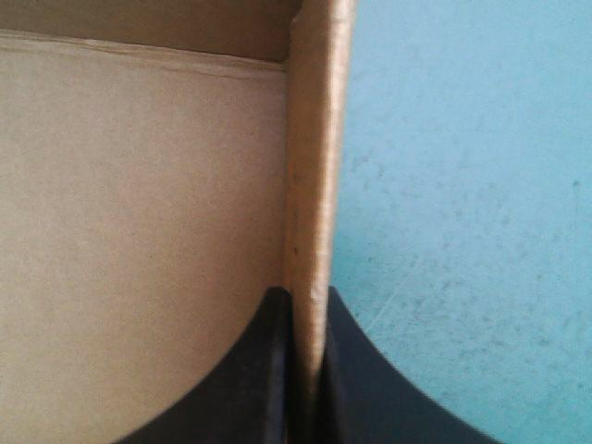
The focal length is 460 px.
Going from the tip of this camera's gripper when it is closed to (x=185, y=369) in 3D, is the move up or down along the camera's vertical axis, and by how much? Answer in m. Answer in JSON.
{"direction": "down", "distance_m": 0.038}

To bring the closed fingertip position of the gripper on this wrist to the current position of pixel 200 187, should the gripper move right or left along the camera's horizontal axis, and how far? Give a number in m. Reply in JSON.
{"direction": "left", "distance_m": 0.040}

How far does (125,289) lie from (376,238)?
10.6 centimetres

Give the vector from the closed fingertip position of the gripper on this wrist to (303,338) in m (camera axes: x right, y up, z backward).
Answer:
(0.000, 0.003, 0.026)

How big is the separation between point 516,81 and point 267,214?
0.388 ft

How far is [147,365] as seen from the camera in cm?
19.0

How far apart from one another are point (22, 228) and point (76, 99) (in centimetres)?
5.6

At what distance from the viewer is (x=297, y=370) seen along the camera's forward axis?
0.100 m

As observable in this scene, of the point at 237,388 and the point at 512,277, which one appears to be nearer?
the point at 237,388

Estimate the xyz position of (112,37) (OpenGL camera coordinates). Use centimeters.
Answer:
(-6.8, 6.1, -17.1)

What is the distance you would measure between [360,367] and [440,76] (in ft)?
0.479

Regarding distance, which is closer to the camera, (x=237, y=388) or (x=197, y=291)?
(x=237, y=388)

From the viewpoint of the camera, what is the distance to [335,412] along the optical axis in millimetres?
68

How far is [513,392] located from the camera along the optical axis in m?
0.201

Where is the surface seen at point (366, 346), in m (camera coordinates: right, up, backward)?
(0.014, -0.028, -0.089)

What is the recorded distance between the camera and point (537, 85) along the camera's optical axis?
7.64 inches

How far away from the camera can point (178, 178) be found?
0.185m

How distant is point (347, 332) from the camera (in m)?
0.094

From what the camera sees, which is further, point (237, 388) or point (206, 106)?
point (206, 106)

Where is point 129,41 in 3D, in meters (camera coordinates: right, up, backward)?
(-0.063, 0.060, -0.175)

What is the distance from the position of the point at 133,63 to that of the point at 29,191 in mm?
66

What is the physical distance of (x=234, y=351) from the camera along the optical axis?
8.7cm

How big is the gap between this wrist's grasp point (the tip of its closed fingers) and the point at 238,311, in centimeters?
7.5

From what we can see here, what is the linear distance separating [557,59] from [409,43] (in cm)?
6.3

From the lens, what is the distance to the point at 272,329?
94 mm
